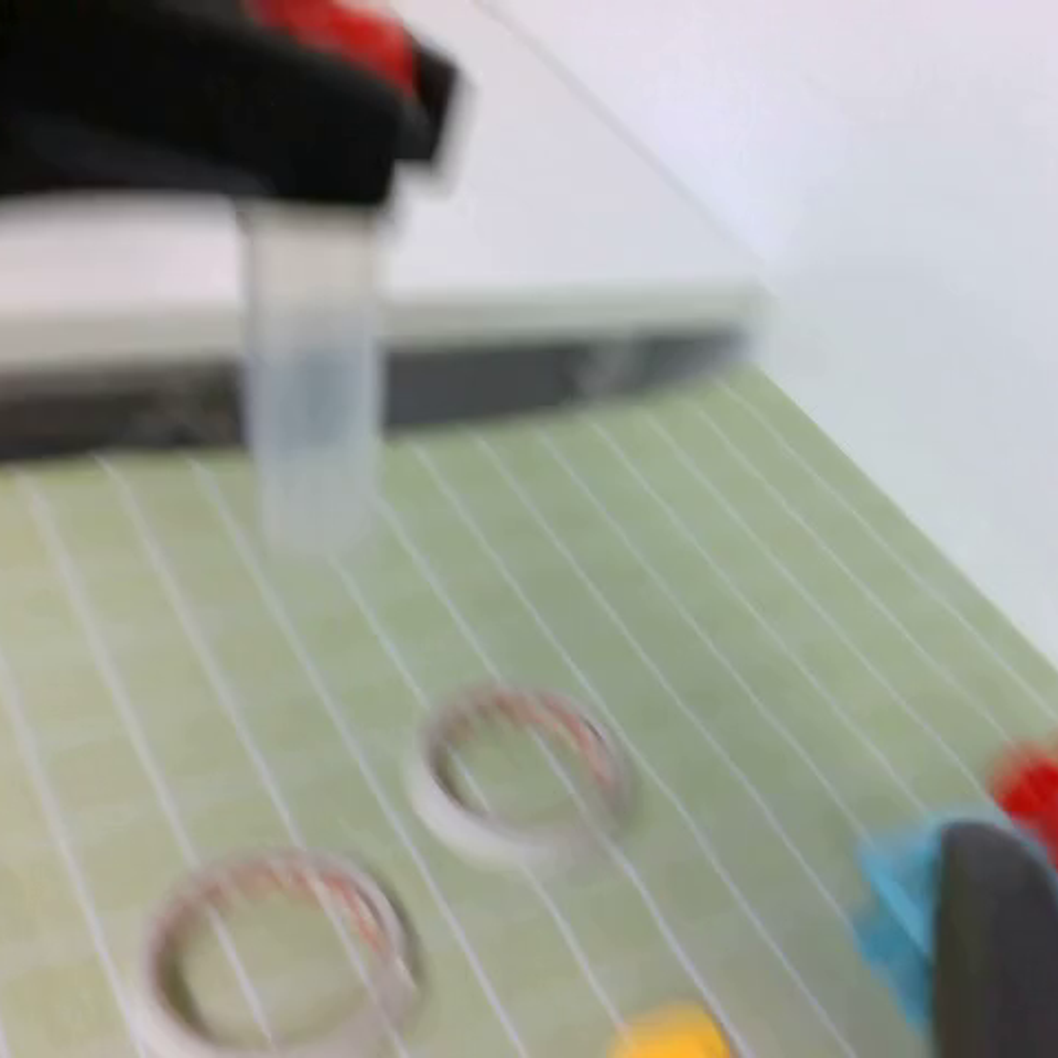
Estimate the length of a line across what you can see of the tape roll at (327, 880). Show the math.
True size ≈ 9.7 cm
Edge pixels: (142, 954), (406, 954)
Size in pixels = 406 - 142 = 264 px
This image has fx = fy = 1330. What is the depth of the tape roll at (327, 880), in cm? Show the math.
Depth = focal length · true size / size in pixels = 1330 · 9.7 / 264 = 48.9 cm
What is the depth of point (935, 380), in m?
0.75
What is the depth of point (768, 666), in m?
0.70
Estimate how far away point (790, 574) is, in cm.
76.1
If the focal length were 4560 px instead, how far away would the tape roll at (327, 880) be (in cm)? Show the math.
Depth = focal length · true size / size in pixels = 4560 · 9.7 / 264 = 167.5 cm
